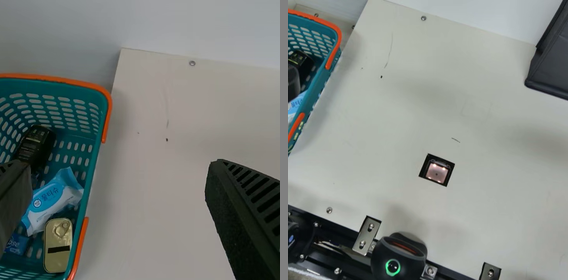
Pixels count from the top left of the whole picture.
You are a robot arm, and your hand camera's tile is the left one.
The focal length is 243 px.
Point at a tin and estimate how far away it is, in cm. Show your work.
Pixel: (58, 243)
Edges: (58, 218), (58, 272)
Size in the image = 272 - 218 = 54 px
Physical size ≈ 10.0 cm
Distance from the camera = focal length × physical size / size in the image = 243 × 10.0 / 54 = 45.0 cm
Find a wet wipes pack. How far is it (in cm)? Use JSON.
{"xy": [51, 198], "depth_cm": 50.6}
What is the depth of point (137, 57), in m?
0.57
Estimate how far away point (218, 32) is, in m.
0.50
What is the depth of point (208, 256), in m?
0.39
